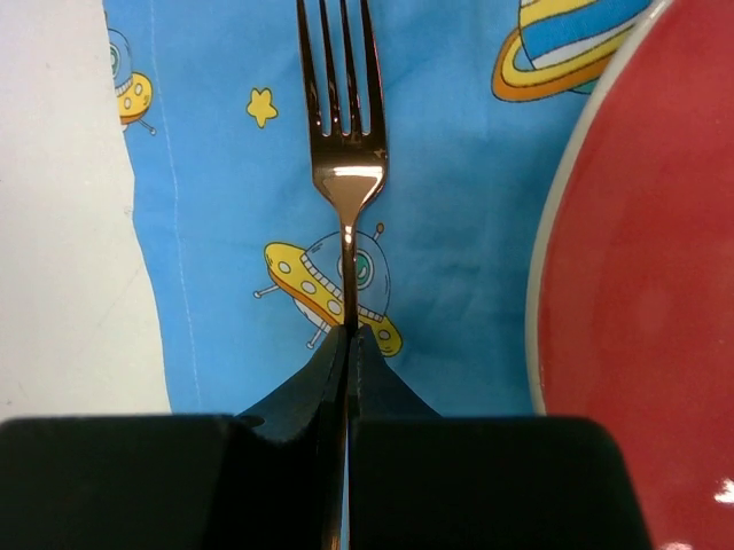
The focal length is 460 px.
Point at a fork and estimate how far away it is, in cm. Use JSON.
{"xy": [348, 157], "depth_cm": 13.3}
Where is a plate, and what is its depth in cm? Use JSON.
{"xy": [631, 289], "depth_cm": 9.9}
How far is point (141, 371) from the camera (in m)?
0.230
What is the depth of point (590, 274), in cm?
10.0
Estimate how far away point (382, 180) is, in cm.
13.2
